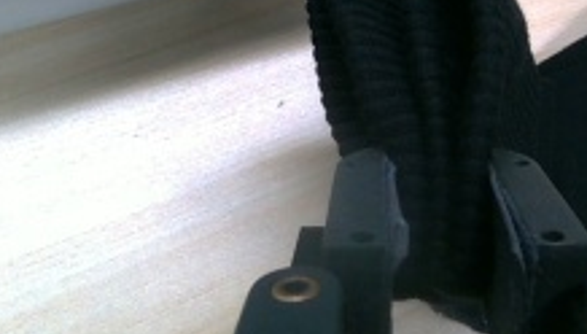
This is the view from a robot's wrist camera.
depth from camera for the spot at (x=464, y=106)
105 mm
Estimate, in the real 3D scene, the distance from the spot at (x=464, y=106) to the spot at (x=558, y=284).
42 mm
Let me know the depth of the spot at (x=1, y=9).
163 mm
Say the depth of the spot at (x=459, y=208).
95 mm
